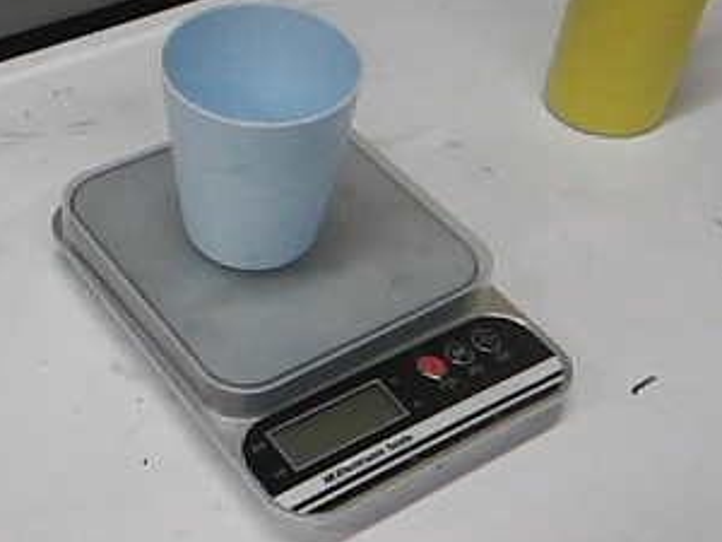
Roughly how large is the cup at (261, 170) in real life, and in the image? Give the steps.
True size ≈ 10.0 cm
Edges: (261, 6), (261, 268)
Size in pixels = 268 - 6 = 262 px
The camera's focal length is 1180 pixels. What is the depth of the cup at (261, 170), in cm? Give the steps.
Distance from the camera = focal length * true size / size in pixels = 1180 * 10.0 / 262 = 45.0 cm
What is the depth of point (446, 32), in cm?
66.8
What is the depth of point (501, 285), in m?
0.535
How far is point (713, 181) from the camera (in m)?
0.589
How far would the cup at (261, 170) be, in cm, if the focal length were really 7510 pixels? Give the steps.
Distance from the camera = focal length * true size / size in pixels = 7510 * 10.0 / 262 = 286.6 cm
